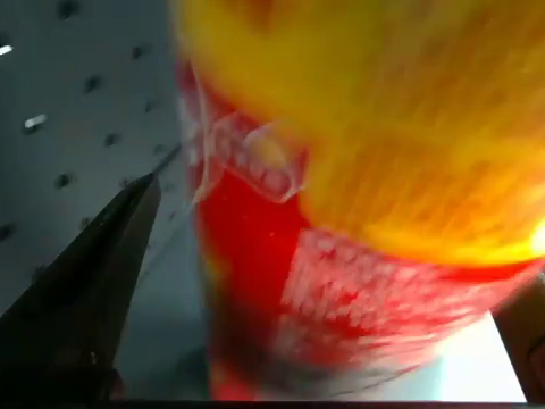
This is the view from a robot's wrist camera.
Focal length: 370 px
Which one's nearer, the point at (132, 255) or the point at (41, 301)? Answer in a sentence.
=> That would be the point at (41, 301).
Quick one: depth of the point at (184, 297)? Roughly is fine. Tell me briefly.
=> Depth: 211mm.
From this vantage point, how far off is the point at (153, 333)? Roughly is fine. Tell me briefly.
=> Maybe 197mm.
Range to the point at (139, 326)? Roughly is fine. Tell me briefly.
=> Roughly 196mm from the viewpoint.
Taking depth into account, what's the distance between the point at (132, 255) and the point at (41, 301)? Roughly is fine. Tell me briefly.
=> Roughly 26mm in a straight line.
